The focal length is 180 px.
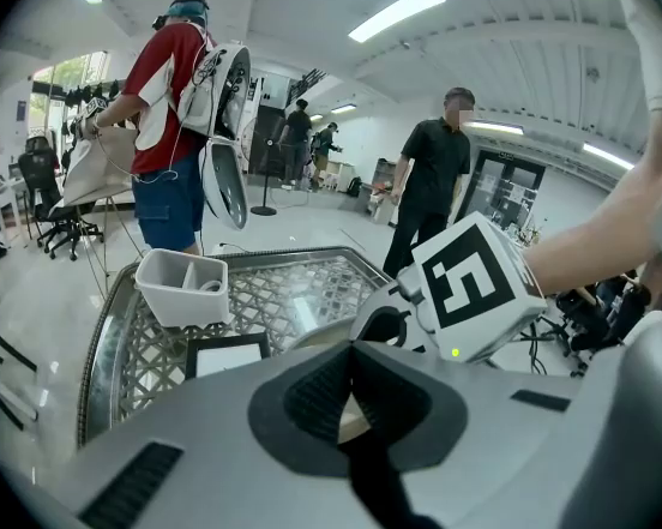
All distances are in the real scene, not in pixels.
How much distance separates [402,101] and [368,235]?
295.8 cm

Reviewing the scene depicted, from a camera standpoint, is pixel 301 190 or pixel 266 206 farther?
pixel 301 190

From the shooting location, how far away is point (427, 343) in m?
0.130

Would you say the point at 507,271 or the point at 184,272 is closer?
the point at 507,271

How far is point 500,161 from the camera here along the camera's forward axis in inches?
114.35

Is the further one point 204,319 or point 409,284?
point 204,319

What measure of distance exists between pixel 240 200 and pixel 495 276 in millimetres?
1047

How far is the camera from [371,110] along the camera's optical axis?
3345 mm

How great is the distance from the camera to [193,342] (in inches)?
8.21

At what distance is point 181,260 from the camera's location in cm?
25.7

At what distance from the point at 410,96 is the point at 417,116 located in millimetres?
561

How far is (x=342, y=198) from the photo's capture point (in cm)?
371.4

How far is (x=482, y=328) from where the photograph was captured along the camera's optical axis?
0.078 metres

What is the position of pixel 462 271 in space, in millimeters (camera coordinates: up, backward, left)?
(-6, -95, -81)

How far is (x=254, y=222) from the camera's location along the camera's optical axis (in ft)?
7.499

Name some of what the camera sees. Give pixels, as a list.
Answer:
- red shirt [173, 100]

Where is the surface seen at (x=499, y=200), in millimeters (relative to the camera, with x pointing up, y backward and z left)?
(1509, -3204, -4125)

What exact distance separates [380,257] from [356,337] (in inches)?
83.19
